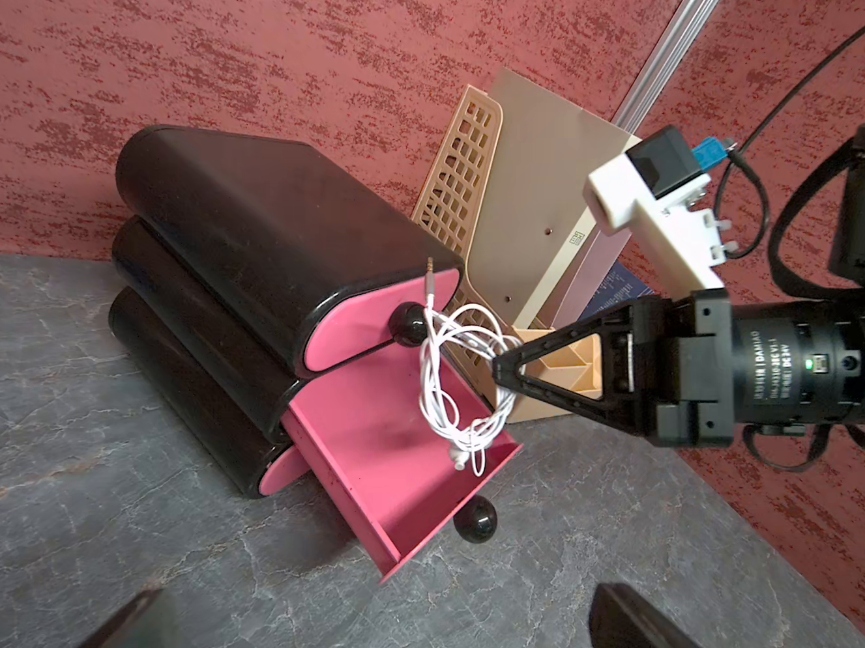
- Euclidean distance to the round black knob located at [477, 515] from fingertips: 22cm
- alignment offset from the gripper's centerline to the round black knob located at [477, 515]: right by 6cm, then down by 14cm
